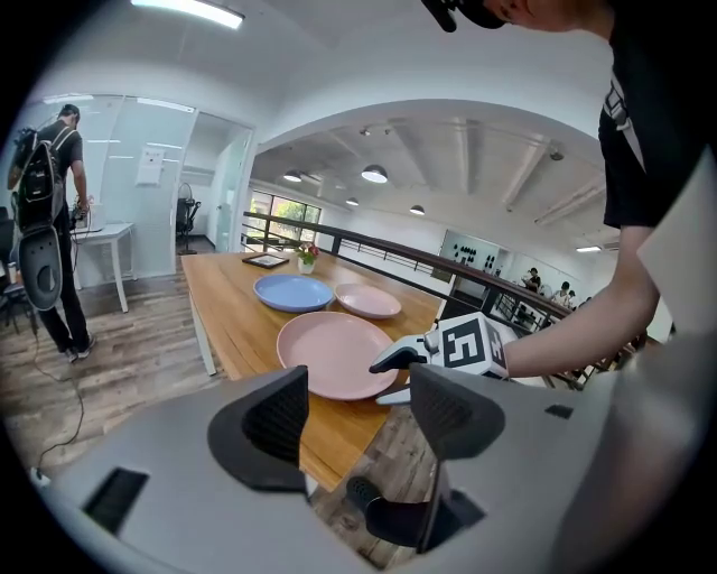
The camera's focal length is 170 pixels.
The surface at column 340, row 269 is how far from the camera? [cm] Approximately 98 cm.
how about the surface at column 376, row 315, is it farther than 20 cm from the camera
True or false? true
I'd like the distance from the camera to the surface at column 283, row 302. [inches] Approximately 18 in.
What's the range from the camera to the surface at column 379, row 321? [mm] I'd estimate 511 mm.
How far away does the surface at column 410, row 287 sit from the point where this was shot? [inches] About 39 in.
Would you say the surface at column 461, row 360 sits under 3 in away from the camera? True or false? false
